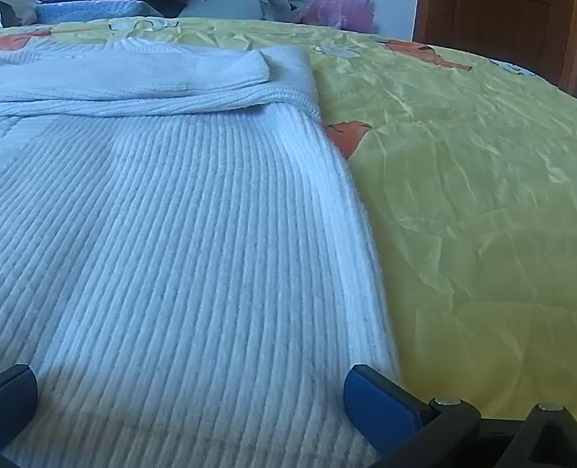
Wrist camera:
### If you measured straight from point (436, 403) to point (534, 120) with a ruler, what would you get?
43 cm

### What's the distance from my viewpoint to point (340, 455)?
12 cm

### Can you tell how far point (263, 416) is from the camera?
13 cm

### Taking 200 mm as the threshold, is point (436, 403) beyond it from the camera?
no

